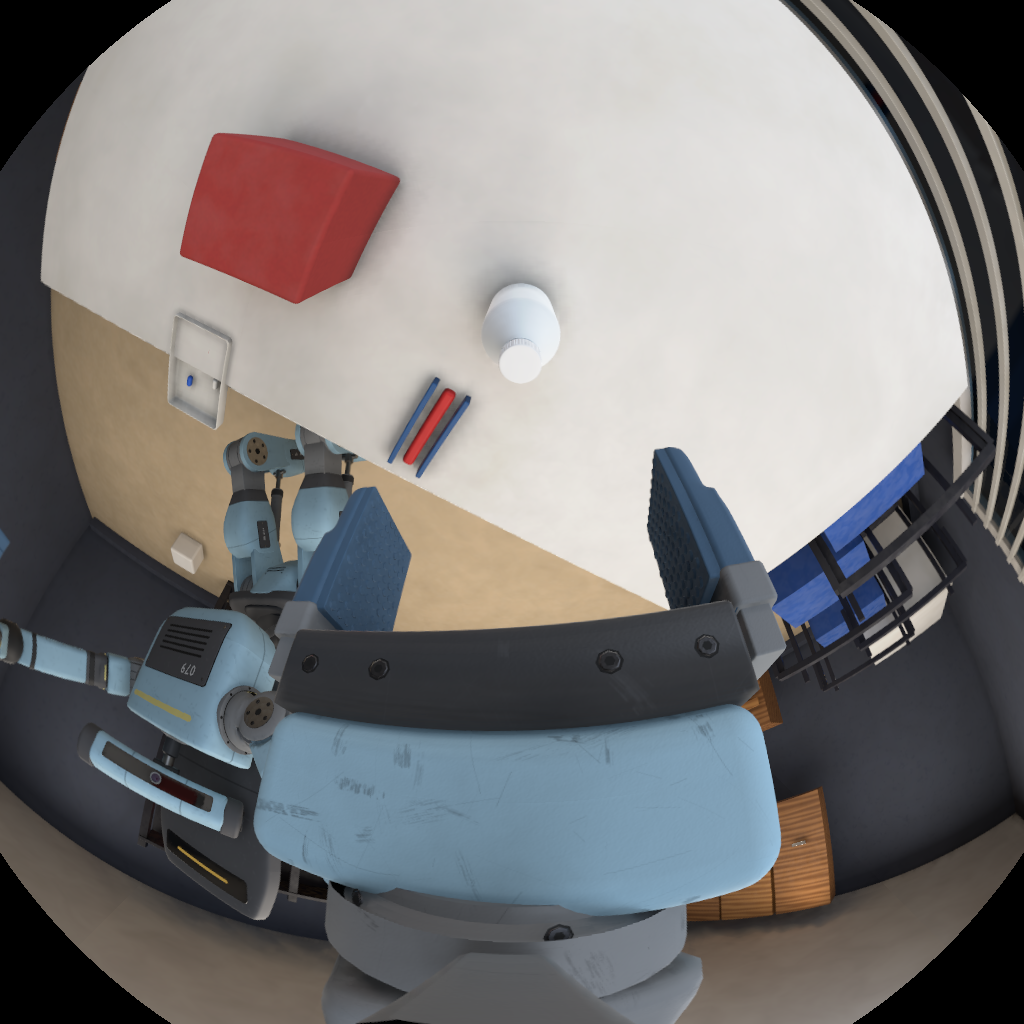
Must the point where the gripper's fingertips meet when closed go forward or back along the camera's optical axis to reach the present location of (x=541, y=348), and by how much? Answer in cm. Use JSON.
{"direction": "forward", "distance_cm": 15.5}

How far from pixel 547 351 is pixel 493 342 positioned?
0.155 feet

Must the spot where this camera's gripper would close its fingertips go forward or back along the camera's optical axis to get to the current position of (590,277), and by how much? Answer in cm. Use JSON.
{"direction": "forward", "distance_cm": 22.8}

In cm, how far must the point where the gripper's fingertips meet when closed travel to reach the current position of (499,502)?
46.6

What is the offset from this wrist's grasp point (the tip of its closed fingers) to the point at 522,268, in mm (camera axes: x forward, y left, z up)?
(224, -10, 273)

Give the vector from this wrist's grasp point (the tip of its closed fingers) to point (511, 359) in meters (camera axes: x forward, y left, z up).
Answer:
(0.124, 0.002, 0.110)

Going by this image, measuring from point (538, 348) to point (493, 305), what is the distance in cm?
9.0

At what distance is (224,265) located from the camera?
227 millimetres

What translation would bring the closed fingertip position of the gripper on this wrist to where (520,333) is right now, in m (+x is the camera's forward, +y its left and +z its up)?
(0.142, -0.005, 0.141)

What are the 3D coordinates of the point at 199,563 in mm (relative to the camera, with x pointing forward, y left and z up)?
(2104, 2384, -393)

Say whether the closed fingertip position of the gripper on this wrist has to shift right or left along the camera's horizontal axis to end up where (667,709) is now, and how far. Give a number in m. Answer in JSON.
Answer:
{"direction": "right", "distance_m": 0.023}

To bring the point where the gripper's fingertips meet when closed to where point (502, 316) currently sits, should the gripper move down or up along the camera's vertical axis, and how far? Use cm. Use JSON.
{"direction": "up", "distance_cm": 16.5}

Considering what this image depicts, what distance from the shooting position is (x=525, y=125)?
0.772 ft

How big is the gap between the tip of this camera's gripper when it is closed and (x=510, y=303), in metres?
0.239

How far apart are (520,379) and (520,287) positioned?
0.157 metres

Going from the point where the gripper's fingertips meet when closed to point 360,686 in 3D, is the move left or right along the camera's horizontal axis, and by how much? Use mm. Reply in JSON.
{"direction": "left", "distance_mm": 31}

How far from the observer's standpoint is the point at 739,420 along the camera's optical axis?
47.2cm

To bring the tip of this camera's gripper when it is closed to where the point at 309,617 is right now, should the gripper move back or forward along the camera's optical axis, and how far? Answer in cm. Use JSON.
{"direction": "back", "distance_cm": 4.7}

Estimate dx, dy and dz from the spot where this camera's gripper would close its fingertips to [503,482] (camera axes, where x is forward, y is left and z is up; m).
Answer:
(0.438, 0.015, 0.044)

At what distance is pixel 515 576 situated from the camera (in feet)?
6.965
